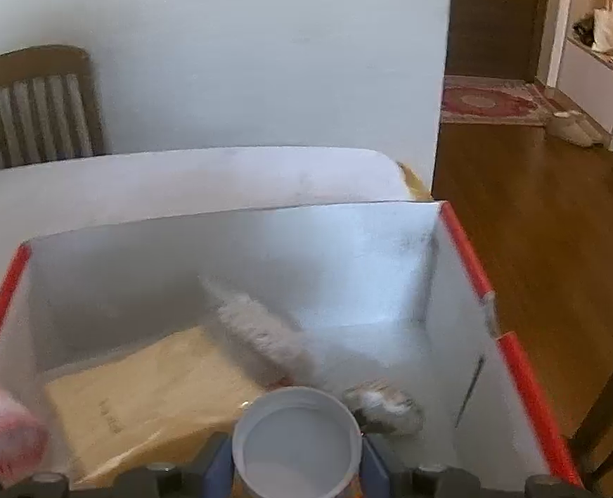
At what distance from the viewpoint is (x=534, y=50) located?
266.8 cm

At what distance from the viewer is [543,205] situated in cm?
184.0

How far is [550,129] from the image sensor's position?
2.335 meters

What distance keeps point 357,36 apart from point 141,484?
1238 millimetres

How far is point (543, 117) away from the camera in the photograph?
8.055 ft

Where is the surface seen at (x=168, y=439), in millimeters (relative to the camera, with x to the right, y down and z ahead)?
(-62, 84, 218)

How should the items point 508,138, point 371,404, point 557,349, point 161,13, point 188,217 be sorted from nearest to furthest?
1. point 371,404
2. point 188,217
3. point 161,13
4. point 557,349
5. point 508,138

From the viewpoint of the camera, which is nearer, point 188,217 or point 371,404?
point 371,404

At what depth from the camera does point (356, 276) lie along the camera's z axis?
352mm

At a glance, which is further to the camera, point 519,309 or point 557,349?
point 519,309

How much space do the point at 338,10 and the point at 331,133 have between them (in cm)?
33.1

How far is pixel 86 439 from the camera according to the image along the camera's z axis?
21.3 cm

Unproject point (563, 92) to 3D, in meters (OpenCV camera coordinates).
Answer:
(1.413, -0.911, 2.592)

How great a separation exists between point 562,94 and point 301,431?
298.8 cm

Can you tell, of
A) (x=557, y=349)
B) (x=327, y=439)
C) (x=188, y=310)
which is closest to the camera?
(x=327, y=439)

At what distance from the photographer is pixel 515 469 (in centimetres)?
20.8

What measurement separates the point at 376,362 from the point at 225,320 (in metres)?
0.115

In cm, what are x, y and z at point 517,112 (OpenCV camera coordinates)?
(106.9, -72.5, 248.0)

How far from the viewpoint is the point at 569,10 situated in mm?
2378

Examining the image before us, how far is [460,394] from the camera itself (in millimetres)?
295

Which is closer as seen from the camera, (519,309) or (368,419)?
(368,419)

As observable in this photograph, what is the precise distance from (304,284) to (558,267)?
57.15 inches

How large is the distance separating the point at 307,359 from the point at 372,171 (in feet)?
1.032
